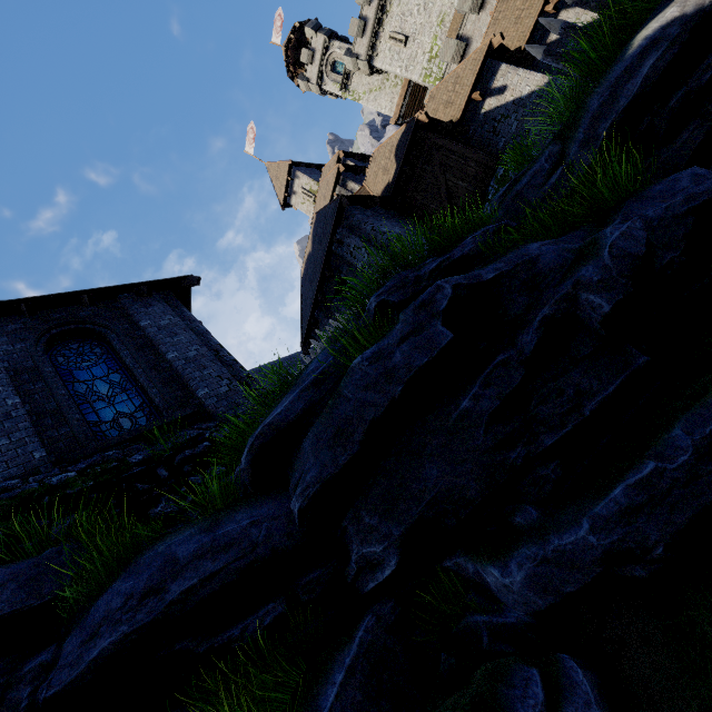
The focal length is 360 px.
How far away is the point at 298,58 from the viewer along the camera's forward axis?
49188 mm

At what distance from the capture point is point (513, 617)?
3939 millimetres

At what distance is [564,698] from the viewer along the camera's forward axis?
259cm

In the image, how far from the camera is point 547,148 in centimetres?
598

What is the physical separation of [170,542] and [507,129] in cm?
1740

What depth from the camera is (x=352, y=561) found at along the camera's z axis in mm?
3885

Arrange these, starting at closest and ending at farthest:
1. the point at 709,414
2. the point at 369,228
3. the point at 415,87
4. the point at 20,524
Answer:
the point at 709,414 → the point at 20,524 → the point at 369,228 → the point at 415,87

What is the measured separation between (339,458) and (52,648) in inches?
143

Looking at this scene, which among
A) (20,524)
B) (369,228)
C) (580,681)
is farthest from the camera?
(369,228)

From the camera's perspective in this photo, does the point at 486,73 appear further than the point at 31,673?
Yes

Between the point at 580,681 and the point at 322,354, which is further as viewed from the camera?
the point at 322,354

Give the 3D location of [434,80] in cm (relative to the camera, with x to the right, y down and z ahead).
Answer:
(758, -2661, 3441)

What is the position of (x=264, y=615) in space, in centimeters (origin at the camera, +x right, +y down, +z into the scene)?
(-98, 277, 379)

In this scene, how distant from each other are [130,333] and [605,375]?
34.1ft

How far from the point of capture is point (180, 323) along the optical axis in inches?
396

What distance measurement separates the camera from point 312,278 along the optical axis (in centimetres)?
1611

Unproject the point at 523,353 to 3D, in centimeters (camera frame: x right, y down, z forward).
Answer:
(172, -3, 366)

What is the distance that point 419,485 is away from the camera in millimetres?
3520

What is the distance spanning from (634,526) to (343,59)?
54.5 m

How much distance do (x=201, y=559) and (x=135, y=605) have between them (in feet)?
2.46

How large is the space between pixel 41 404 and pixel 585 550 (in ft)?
30.7

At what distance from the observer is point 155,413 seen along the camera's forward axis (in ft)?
27.1

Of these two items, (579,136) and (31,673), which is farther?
(579,136)
